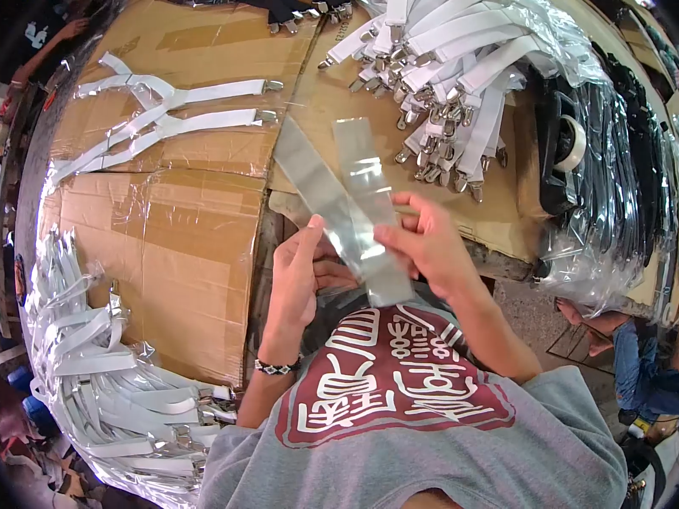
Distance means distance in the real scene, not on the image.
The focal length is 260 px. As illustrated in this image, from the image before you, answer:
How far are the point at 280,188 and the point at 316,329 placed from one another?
25.0 centimetres

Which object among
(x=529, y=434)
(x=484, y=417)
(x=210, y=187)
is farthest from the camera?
(x=210, y=187)

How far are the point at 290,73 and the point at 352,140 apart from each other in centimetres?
14.7

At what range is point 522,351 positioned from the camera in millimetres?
270

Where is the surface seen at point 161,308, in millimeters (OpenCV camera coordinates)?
(-292, 85, 346)

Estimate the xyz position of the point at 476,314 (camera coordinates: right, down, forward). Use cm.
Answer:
(15.3, 6.7, 25.7)

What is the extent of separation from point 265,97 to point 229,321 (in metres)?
0.329

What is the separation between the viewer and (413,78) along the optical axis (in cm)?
26.1

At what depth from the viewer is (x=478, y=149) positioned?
0.299 metres

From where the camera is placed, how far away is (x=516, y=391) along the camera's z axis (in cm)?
21.5

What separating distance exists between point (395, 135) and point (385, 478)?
0.393 meters

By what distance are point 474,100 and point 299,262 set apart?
11.87 inches

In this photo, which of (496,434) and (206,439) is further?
(206,439)

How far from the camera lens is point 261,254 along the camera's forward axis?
0.360m

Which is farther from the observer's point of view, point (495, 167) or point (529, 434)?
point (495, 167)

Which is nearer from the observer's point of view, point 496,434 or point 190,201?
point 496,434

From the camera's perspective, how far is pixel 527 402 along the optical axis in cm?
19.0

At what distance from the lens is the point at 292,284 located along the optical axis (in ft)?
0.897

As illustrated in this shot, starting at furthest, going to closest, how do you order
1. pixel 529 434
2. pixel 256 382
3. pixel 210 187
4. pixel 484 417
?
pixel 210 187
pixel 256 382
pixel 484 417
pixel 529 434

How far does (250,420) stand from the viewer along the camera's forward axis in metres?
0.290

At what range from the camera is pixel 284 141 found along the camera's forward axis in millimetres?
333

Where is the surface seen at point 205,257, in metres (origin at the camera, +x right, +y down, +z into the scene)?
(-0.193, 0.004, 0.339)

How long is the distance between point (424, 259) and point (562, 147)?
0.282 m
